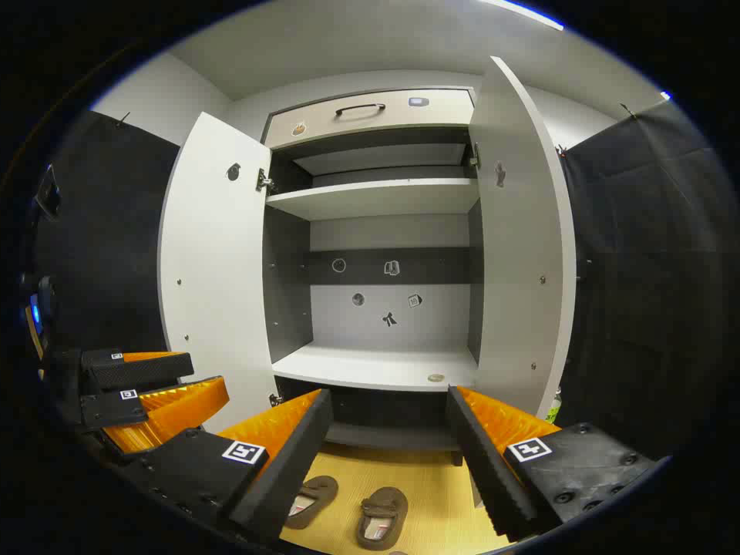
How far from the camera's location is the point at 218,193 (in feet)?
1.28

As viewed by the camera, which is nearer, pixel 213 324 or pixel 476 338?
pixel 213 324

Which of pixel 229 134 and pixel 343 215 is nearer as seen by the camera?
pixel 229 134

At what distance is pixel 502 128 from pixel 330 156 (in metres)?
0.52

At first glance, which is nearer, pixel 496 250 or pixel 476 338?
pixel 496 250

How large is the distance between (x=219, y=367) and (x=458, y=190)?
0.64m

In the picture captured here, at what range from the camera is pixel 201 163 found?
0.33 meters

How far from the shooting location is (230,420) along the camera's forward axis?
34.9 cm

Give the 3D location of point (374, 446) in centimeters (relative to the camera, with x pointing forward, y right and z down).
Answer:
(44.3, 0.2, 44.6)

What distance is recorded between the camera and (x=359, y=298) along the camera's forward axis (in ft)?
2.50

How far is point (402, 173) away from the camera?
73.2 cm

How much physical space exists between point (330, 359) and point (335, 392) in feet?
0.71

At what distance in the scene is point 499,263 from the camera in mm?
329

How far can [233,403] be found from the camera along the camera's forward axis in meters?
0.37

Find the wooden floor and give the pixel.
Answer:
(422,486)

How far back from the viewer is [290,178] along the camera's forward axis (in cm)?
65.6

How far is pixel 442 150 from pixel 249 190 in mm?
513

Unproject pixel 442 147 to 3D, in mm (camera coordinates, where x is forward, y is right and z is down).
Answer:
(555, 187, -400)
